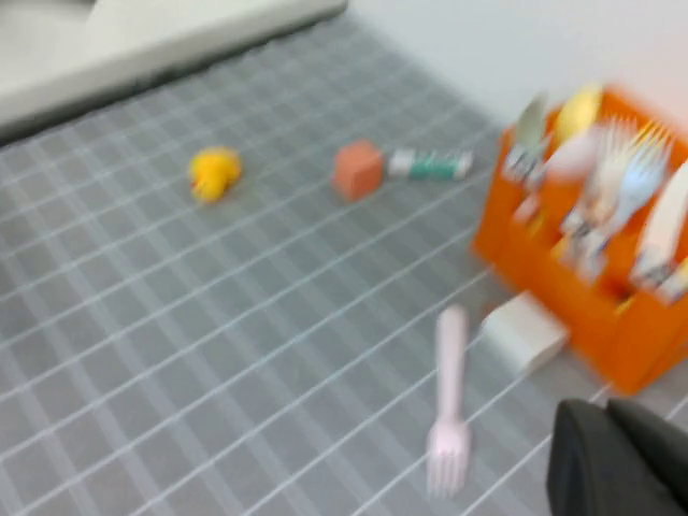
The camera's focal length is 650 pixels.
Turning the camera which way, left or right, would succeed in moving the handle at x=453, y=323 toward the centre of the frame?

right

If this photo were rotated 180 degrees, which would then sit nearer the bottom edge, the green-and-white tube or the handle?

the green-and-white tube

